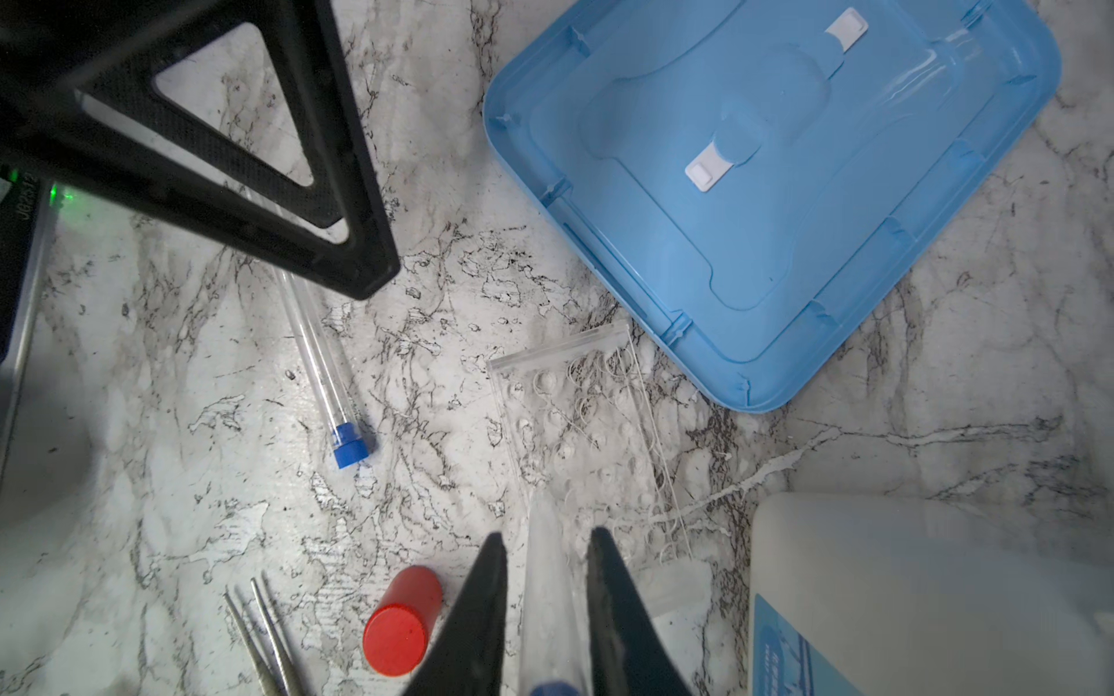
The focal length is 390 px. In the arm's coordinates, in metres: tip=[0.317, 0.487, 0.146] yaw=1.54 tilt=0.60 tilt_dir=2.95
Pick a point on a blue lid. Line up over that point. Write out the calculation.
Blue lid: pixel (752, 151)
Going straight down, the gripper lands at: (512, 457)
Error right in the image: about 0.149 m
Error up in the image: about 0.176 m
Image right, in the arm's axes = (cos(yaw), sin(yaw)) = (cos(1.54), sin(1.54)) = (0.031, 1.000)
Image up, in the arm's axes = (-sin(yaw), cos(yaw)) = (-1.000, 0.031)
Move = error right * image right + error up * image up = 0.149 * (0.031, 1.000) + 0.176 * (-1.000, 0.031) = (-0.171, 0.154) m
New position = tip + move = (0.317, 0.487) + (-0.171, 0.154) = (0.146, 0.641) m
Distance to move = sqrt((-0.171)^2 + 0.154^2) = 0.230 m
Lined up already (within 0.02 m)? 0.230 >= 0.02, so no
